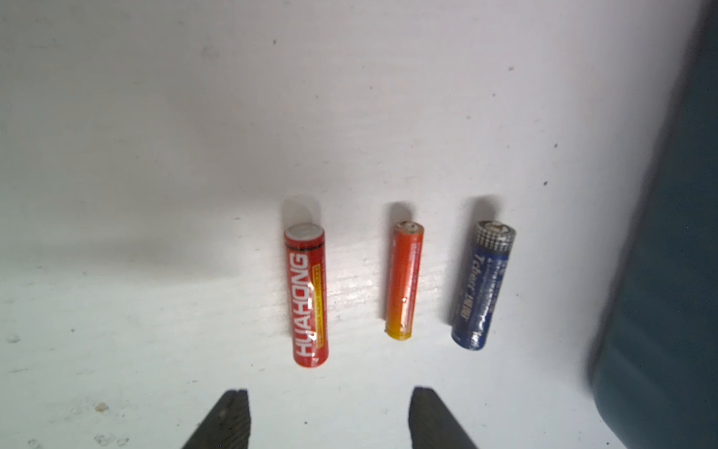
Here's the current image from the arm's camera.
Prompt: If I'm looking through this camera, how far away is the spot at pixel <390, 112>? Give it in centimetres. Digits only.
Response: 11.0

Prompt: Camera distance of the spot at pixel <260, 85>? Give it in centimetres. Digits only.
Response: 9.7

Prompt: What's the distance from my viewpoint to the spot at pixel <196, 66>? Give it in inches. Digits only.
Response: 3.6

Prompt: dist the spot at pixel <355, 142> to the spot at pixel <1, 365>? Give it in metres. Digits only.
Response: 0.135

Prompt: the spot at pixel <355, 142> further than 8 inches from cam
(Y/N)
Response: N

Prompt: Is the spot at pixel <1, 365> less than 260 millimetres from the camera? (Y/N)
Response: Y

